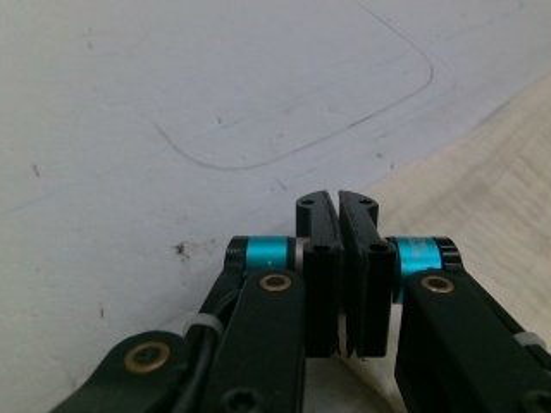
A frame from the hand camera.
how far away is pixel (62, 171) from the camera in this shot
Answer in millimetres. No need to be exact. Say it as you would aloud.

one hundred thirty-two millimetres

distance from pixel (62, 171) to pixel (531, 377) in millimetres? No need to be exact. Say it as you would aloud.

one hundred forty millimetres

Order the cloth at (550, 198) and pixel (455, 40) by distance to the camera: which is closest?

the cloth at (550, 198)

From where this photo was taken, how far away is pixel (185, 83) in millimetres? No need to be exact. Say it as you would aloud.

one hundred sixty-four millimetres

